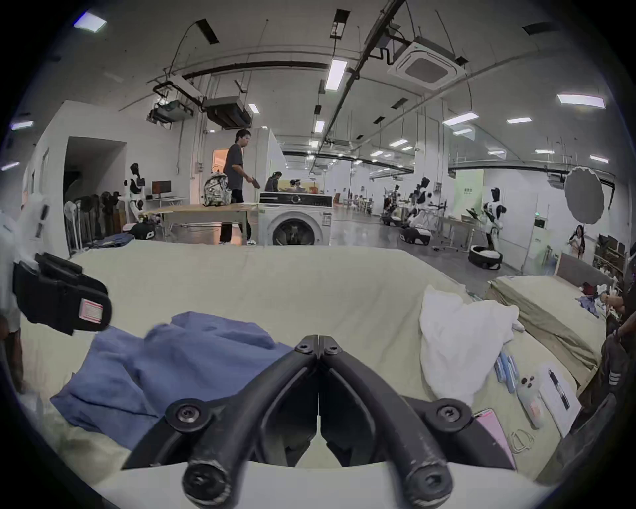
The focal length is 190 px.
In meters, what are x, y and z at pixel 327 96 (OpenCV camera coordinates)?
(0.391, -6.294, 5.758)

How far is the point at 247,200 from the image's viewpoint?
586.3 cm

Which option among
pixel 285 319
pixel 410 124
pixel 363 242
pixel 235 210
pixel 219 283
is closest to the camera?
pixel 285 319

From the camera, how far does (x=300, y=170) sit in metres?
7.299

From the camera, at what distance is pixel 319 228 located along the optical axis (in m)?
1.499

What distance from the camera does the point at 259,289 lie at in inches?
20.31

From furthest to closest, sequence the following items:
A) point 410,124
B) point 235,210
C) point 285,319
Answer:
point 410,124, point 235,210, point 285,319

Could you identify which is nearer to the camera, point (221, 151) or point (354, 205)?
point (221, 151)

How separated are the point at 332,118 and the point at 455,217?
5.122m

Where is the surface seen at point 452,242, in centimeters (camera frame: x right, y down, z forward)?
(331.1, -29.9, 386.3)

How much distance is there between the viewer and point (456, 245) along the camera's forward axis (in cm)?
411.5

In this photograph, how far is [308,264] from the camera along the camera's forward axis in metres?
0.724

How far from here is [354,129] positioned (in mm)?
7185

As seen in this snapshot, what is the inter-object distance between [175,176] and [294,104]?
5.335 meters

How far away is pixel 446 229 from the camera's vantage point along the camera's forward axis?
5.000m

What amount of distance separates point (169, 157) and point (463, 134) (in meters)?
10.281

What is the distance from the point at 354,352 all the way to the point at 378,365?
0.052 meters

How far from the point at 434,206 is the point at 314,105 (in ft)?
20.542

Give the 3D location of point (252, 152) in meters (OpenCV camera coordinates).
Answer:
(-2.177, -3.386, 5.454)

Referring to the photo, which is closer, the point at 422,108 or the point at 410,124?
the point at 422,108

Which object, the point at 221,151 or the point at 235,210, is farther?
the point at 221,151

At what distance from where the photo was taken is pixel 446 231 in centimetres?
494.9

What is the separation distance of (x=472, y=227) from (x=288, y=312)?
4646mm
